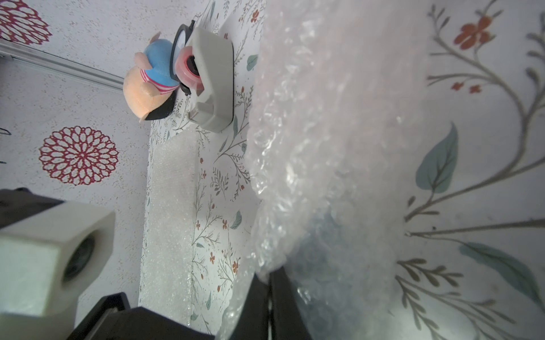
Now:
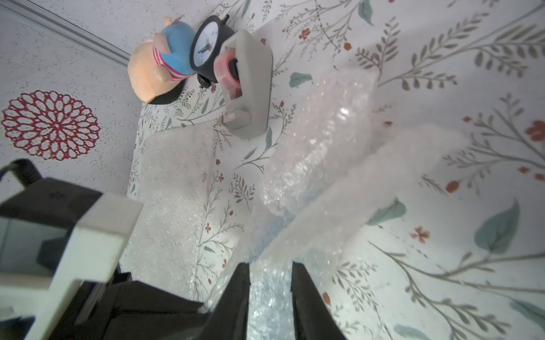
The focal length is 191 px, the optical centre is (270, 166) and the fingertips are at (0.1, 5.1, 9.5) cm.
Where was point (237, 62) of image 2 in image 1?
[194, 59]
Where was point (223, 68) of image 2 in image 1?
[181, 66]
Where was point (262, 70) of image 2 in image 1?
[221, 62]
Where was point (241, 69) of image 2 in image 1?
[198, 64]
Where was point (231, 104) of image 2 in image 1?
[197, 100]
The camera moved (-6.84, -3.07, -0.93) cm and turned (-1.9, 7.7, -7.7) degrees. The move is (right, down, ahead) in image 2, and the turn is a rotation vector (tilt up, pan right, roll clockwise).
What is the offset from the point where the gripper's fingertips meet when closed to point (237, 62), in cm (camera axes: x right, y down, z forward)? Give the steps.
In image 1: (194, 59)
Lens distortion: small
Without the rotation = (194, 59) rotated by (1.9, -7.7, 7.7) degrees = (178, 32)
Parallax in x = 178 - 237 = -59 px
Pixels from centre = 178 - 270 = -92 px
Depth = (focal length · move right - pixels from centre · move ahead) / parallax = (191 · (-6.84) - (-92) · (-0.93)) / (-59) = (-1306.44 - 85.56) / (-59) = -1392 / (-59) = 23.6 cm
Right of the camera ≈ -4.1 cm
Down from the camera ≈ -12.0 cm
Offset = (right, down, depth) - fingertips = (-4.1, -12.0, 23.6) - (0.1, 5.1, 9.5) = (-4.2, -17.1, 14.1) cm
If I closed now, would that point be between the fingertips? no
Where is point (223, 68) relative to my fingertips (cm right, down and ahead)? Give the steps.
In image 1: (181, 66)
Lens distortion: small
Without the rotation = (181, 66) rotated by (1.9, -7.7, 7.7) degrees = (162, 36)
Parallax in x = 162 - 223 = -61 px
Pixels from centre = 162 - 270 = -108 px
Depth = (focal length · move right - pixels from centre · move ahead) / parallax = (191 · (-6.84) - (-108) · (-0.93)) / (-61) = (-1306.44 - 100.44) / (-61) = -1406.88 / (-61) = 23.1 cm
Right of the camera ≈ -5.7 cm
Down from the camera ≈ -11.2 cm
Offset = (right, down, depth) - fingertips = (-5.7, -11.2, 23.1) - (0.1, 5.1, 9.5) = (-5.8, -16.3, 13.6) cm
If I closed now, would that point be between the fingertips? no
